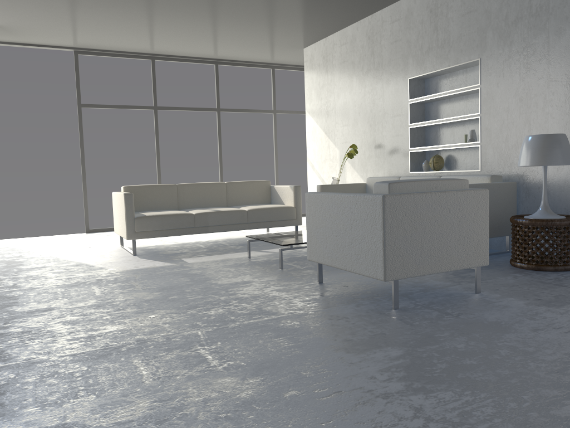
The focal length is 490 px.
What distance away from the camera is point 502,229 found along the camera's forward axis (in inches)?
157

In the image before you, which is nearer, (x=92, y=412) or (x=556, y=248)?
(x=92, y=412)

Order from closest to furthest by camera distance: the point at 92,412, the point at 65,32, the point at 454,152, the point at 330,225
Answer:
1. the point at 92,412
2. the point at 330,225
3. the point at 454,152
4. the point at 65,32

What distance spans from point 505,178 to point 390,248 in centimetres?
221

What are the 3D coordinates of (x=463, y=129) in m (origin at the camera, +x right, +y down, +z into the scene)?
(1.74, -0.83, 4.82)

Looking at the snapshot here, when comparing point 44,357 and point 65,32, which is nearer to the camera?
point 44,357

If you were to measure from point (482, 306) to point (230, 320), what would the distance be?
1291 mm

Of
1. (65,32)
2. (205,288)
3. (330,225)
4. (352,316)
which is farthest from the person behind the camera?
(65,32)

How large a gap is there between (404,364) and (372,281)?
55.1 inches

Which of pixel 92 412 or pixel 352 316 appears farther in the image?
pixel 352 316

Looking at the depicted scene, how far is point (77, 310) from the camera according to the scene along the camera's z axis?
273 centimetres

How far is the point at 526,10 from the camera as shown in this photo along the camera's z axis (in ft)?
12.8

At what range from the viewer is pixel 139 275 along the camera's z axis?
370 cm

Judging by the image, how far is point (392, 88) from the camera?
212 inches

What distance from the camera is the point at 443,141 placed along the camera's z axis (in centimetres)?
506

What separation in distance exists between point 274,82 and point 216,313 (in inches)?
237

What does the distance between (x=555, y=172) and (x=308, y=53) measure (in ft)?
13.5

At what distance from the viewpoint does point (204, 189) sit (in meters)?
5.54

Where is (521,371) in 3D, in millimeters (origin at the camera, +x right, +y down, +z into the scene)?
(822, 547, 1717)

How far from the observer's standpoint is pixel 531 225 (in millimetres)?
3369

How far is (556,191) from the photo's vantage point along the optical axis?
12.4ft

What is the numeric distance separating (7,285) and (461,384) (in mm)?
3156

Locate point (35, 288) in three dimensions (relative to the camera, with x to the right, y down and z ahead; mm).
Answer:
(-1686, 506, 3334)
